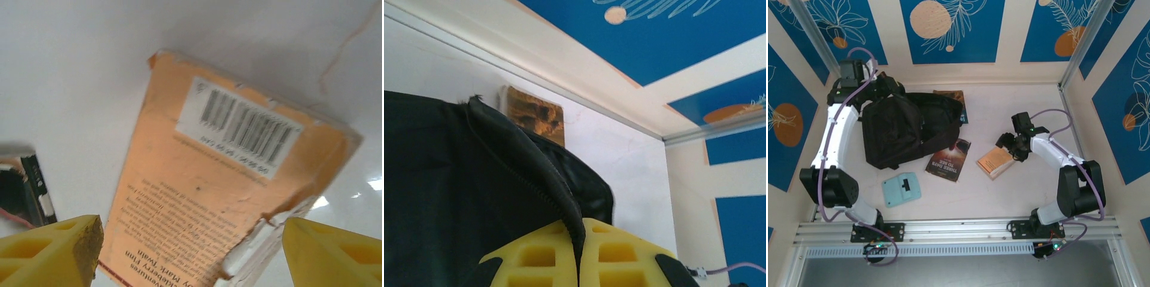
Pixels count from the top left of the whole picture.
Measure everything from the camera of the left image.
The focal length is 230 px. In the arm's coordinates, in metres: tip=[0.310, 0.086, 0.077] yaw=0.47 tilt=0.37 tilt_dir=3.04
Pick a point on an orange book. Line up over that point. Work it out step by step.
Orange book: at (233, 173)
Going straight down, the gripper lands at: (214, 187)
Error right in the picture ≈ 0.009 m
Error up in the picture ≈ 0.010 m
Picture right, in the arm's axes = (cos(yaw), sin(yaw)) = (cos(0.47), sin(0.47)) = (0.892, 0.453)
Picture up, in the arm's axes = (-sin(yaw), cos(yaw)) = (-0.453, 0.892)
Move = error right · picture right + error up · picture up = 0.009 · (0.892, 0.453) + 0.010 · (-0.453, 0.892) = (0.003, 0.013) m
Goal = tip + move = (0.310, 0.086) + (0.003, 0.013) = (0.313, 0.099) m
Length of the move = √(0.003² + 0.013²) = 0.013 m
Lined up to begin with (within 0.02 m)? 0.013 < 0.02, so yes
